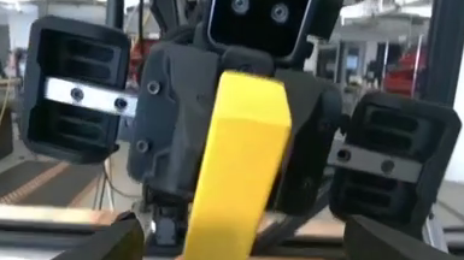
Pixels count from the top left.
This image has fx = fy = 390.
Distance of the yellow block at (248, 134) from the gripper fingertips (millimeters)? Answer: 33 mm.
